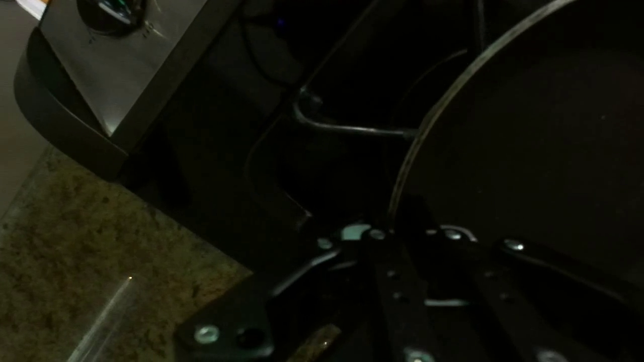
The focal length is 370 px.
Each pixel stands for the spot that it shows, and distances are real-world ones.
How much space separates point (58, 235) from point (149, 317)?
3.52 inches

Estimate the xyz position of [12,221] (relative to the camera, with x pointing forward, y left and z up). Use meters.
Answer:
(0.254, 0.214, -0.027)

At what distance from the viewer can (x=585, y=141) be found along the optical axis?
0.559 feet

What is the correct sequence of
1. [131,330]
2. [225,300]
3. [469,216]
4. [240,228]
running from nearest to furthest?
[225,300]
[469,216]
[240,228]
[131,330]

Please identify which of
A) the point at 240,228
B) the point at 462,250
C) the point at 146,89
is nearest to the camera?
the point at 462,250

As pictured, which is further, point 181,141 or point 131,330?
point 131,330

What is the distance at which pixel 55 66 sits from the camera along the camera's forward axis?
9.02 inches

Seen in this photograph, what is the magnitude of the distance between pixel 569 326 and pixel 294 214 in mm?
151

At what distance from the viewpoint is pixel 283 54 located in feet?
0.679

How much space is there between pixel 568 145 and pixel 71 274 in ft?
1.066

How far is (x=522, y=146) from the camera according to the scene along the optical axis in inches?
6.64

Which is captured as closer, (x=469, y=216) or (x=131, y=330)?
(x=469, y=216)

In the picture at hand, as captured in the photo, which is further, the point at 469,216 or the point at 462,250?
the point at 469,216

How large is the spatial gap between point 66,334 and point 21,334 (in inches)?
1.40

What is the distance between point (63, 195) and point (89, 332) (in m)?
0.118

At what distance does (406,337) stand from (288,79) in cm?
17.0

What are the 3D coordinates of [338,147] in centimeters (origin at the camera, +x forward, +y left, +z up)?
(21.2, -0.8, 2.0)

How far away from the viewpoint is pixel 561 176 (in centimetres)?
17.7

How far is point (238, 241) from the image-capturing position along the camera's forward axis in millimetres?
258

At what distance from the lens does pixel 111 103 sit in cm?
22.3

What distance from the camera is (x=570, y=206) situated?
184mm

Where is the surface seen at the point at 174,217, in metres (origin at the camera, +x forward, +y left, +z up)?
(0.250, 0.101, -0.024)

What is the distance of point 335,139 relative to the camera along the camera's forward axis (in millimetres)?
209
